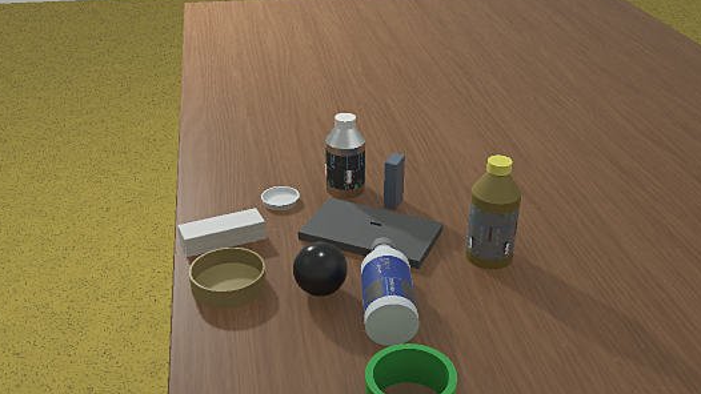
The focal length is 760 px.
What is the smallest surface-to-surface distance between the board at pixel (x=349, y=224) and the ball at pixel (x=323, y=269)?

6.1 centimeters

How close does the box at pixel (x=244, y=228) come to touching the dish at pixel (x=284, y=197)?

4.3 centimeters

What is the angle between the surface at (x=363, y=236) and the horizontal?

0°

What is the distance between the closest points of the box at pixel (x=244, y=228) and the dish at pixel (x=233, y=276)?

3.4 centimeters

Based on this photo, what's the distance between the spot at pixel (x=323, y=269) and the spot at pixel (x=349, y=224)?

16.9 centimeters

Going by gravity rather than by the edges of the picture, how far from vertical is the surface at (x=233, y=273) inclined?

90°

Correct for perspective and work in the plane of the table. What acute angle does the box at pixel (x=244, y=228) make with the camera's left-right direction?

24°

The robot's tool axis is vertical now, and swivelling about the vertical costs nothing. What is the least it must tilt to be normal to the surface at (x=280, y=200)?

5°

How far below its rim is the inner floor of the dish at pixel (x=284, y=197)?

0.7 centimeters

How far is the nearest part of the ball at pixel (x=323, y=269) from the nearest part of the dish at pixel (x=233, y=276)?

3.7 centimeters

